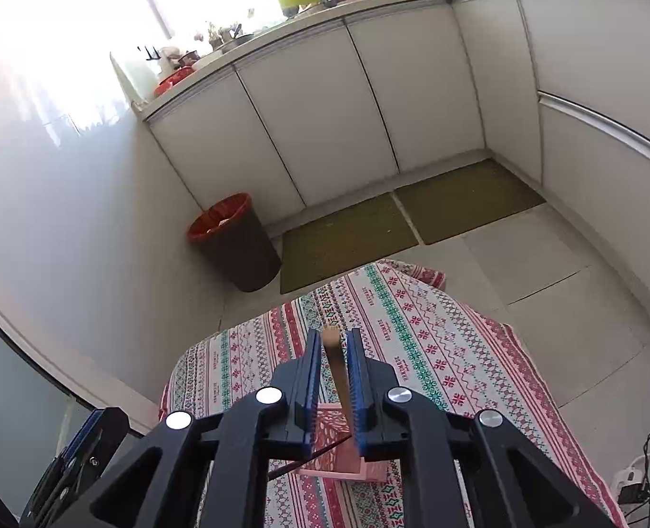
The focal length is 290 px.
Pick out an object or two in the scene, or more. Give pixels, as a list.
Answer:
- pink holder [334, 453]

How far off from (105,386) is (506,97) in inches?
50.15

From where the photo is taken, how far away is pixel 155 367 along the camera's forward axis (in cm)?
62.9

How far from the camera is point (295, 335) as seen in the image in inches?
18.64

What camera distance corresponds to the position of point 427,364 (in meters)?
0.355

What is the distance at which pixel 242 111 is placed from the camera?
2.946 feet

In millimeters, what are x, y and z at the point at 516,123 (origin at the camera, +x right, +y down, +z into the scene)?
(617, -459, 722)

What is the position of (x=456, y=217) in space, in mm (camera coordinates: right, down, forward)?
(444, -159, 919)

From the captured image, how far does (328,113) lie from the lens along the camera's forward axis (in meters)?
0.931

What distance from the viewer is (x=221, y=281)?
44.07 inches

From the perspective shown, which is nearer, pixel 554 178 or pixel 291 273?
pixel 554 178

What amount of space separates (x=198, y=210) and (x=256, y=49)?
0.659m

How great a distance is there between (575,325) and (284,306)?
2.167 feet

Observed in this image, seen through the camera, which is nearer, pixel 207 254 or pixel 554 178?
pixel 554 178

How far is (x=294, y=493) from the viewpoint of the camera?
0.286 meters

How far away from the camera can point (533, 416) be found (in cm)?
23.9

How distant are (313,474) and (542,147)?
94.8cm

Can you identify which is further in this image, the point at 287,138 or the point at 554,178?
the point at 287,138
